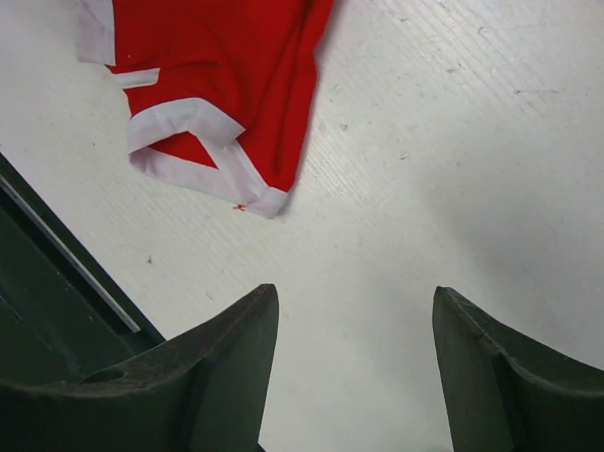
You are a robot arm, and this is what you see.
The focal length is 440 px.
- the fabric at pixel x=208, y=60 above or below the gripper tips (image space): above
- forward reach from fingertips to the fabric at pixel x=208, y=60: 16.1 cm
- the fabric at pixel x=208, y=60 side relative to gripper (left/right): left
